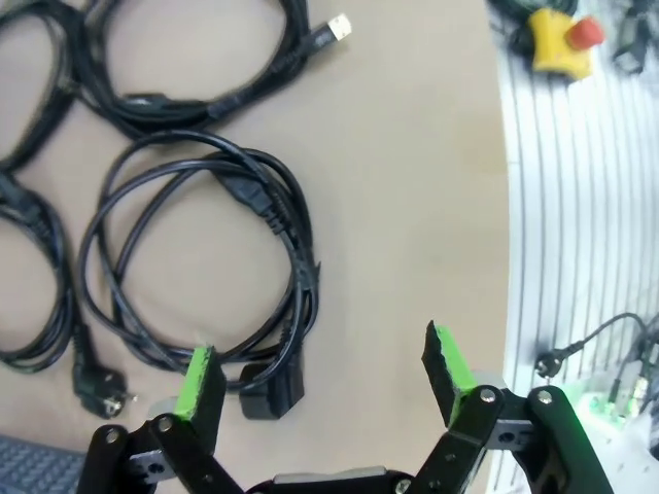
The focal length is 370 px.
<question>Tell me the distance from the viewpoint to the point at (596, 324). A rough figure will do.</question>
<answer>That's 17 inches.</answer>
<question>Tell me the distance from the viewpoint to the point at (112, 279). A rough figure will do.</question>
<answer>That's 9 inches.</answer>
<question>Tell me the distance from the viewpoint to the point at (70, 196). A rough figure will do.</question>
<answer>That's 9 inches.</answer>
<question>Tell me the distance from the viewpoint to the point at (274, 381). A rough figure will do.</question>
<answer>That's 8 inches.</answer>
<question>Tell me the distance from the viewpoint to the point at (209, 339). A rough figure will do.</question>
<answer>That's 9 inches.</answer>
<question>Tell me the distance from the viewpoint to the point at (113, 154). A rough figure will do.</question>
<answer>That's 9 inches.</answer>
